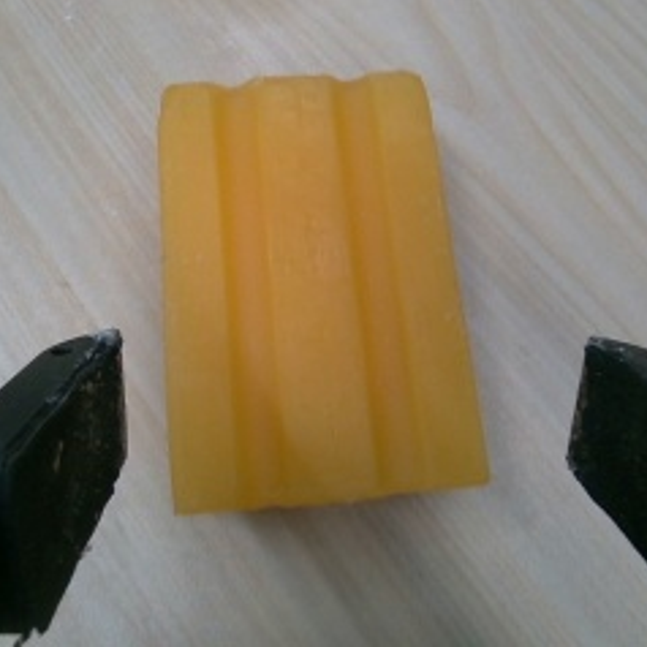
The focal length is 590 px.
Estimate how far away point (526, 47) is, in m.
0.193
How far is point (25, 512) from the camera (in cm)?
6.6
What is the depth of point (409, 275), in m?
0.142
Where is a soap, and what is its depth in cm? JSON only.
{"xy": [313, 286], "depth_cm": 14.0}
